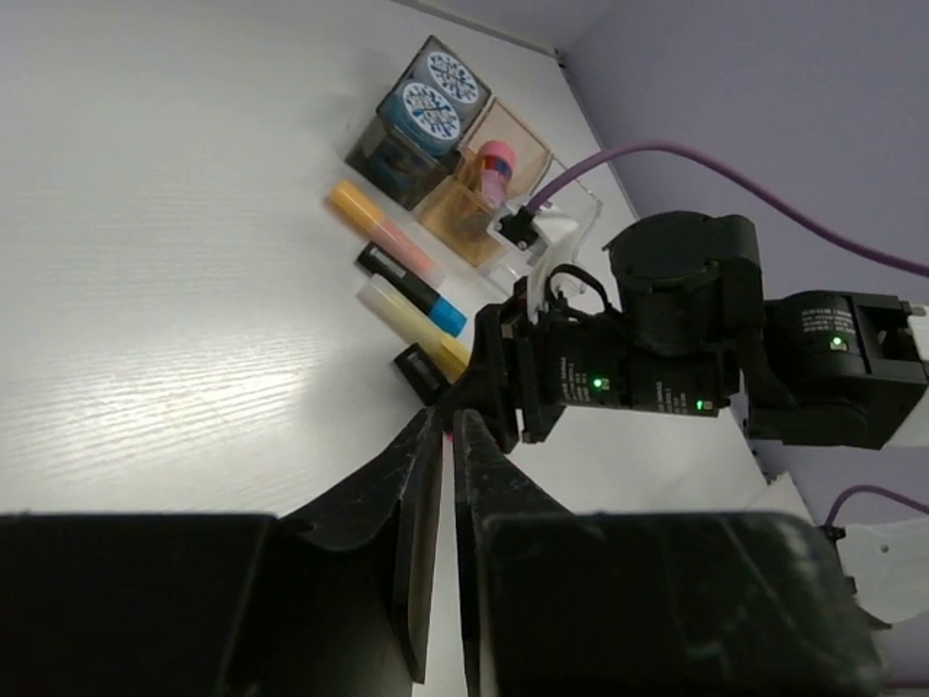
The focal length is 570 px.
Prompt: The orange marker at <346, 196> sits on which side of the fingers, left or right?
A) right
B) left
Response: B

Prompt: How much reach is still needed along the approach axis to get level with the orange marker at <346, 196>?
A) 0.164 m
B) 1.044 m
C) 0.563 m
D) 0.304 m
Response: D

